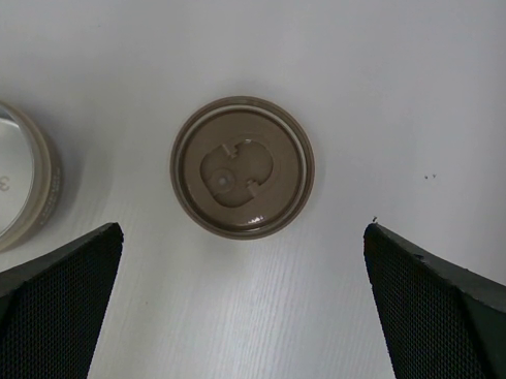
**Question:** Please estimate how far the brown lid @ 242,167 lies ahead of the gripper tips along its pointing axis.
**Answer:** about 13.9cm

